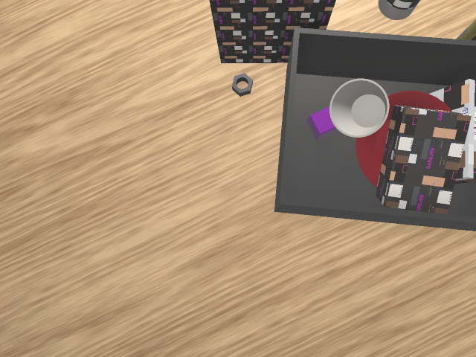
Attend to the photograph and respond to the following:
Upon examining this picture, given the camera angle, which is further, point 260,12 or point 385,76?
point 385,76

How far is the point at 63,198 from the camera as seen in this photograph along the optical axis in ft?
2.745

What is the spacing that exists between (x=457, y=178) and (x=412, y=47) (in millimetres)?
242

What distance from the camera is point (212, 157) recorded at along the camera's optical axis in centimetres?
83.7

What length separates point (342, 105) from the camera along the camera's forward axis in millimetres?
688

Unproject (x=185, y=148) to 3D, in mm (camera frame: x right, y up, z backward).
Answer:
(-108, 62, -842)

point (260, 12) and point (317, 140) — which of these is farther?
point (317, 140)

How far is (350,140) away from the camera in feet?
2.717

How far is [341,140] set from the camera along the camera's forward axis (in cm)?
82.9

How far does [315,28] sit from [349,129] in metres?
0.195

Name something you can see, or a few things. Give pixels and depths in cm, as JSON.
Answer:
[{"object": "cup", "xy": [359, 108], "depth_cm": 71.7}, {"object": "box", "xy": [422, 158], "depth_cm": 64.8}]

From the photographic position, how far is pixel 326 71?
0.827 metres

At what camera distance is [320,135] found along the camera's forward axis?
0.805 meters

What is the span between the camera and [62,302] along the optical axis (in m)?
0.805

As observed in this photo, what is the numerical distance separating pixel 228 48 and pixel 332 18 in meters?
0.247

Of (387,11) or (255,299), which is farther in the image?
(387,11)

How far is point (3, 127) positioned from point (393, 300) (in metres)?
0.864

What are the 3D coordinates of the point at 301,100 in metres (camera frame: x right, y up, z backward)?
(0.131, 0.162, -0.845)
